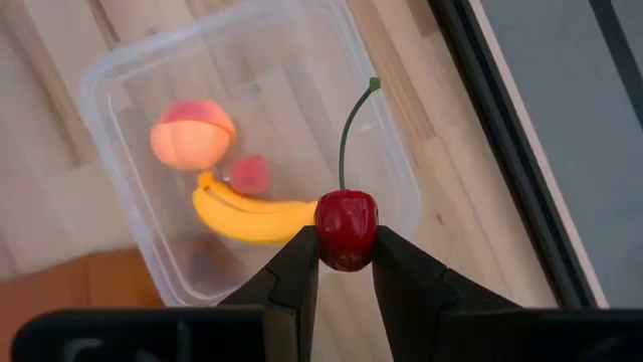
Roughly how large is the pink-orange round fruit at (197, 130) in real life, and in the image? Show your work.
Physical size ~ 5.3 cm
Opposite edges: (164, 163), (220, 108)
Size in pixels = sqrt((220 - 164)**2 + (163 - 108)**2) = 78 px
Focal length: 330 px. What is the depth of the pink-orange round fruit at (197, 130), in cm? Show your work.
Distance = focal length * physical size / size in pixels = 330 * 5.3 / 78 = 22.4 cm
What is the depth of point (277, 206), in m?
0.240
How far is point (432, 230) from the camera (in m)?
0.272
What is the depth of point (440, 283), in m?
0.068
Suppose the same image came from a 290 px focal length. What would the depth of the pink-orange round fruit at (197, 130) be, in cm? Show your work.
Distance = focal length * physical size / size in pixels = 290 * 5.3 / 78 = 19.7 cm
